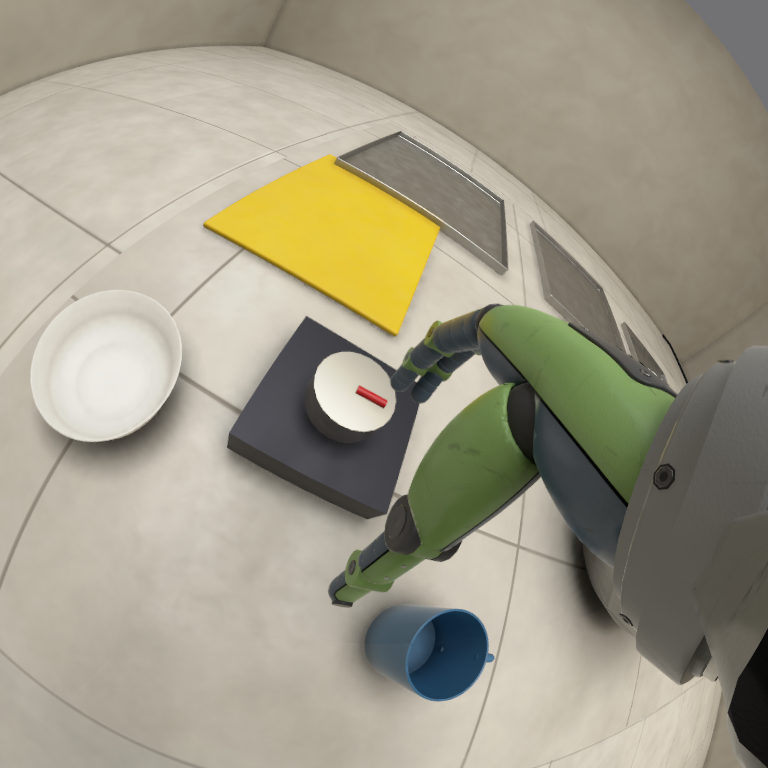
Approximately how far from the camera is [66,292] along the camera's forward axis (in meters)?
0.336

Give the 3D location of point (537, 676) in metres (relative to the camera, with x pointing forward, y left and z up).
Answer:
(0.340, -0.246, -0.468)

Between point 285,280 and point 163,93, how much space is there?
1.223m

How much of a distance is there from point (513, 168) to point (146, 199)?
283.2cm

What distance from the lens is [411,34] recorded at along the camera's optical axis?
5.169ft

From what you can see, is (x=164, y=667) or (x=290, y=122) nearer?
(x=164, y=667)

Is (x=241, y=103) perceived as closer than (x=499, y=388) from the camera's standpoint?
No

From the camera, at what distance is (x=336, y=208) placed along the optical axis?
0.624 m

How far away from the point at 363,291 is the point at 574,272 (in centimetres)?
131.8

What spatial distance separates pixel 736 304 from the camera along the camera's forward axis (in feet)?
6.954

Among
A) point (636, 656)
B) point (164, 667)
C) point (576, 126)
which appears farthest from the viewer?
point (576, 126)

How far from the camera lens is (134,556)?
0.226m

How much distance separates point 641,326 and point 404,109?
8.491ft

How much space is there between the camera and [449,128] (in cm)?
218.2

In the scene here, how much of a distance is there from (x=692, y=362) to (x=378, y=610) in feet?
15.015

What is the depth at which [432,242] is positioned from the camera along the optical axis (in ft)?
2.408

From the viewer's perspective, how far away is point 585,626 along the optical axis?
1.404 feet

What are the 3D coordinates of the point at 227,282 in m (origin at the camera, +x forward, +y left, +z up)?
(0.426, 0.226, 0.147)

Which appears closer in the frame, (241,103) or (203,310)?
(203,310)

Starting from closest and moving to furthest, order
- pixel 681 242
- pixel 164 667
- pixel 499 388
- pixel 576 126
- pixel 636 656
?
pixel 499 388 < pixel 164 667 < pixel 636 656 < pixel 576 126 < pixel 681 242

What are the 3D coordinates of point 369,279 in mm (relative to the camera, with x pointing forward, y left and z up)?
(553, 25, 181)

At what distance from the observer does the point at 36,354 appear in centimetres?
20.5

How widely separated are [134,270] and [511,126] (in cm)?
292.2
